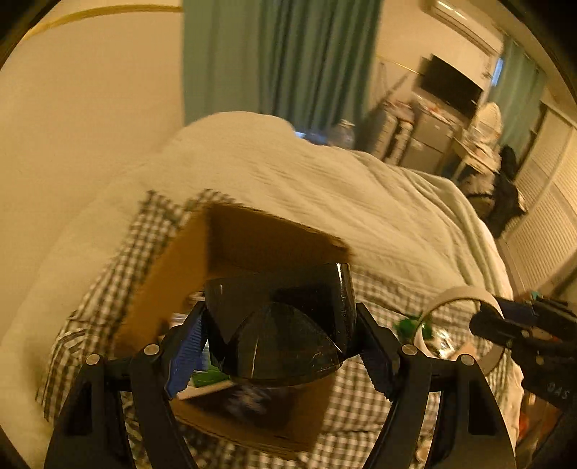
Prompt: Is pixel (x=336, y=331) nearer the camera than pixel (x=430, y=104) is?
Response: yes

Prompt: What distance separates pixel (x=189, y=399) from the camera, in m? Tell me briefly.
Response: 0.214 m, roughly.

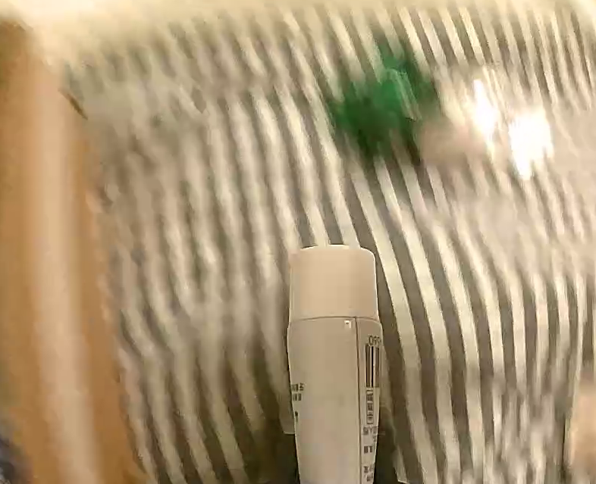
Prompt: Is pixel (x=495, y=238) nearer the camera than pixel (x=169, y=417) is?
Response: no

Prompt: What distance separates pixel (x=548, y=434) from the camera, in m? Tell me briefly.
Response: 0.256 m, roughly.

